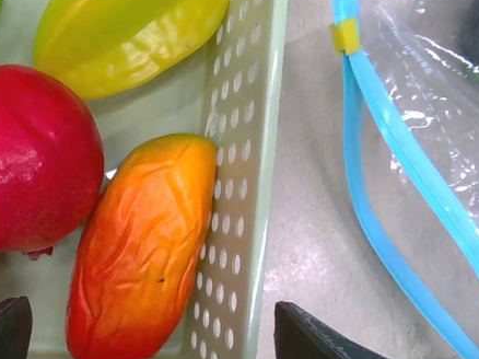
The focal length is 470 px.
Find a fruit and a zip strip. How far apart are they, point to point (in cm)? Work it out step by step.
Fruit: pixel (143, 234), depth ≈ 19.5 cm
Zip strip: pixel (363, 83), depth ≈ 20.7 cm
Gap in the image plane ≈ 11.7 cm
Depth gap = 20.7 - 19.5 = 1.2 cm
Straight-line distance = √(gap in the image plane² + depth gap²) = √(11.7² + 1.2²) = 11.8 cm
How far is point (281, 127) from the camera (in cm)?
25.8
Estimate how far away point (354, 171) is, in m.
0.255
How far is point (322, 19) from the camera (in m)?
0.258
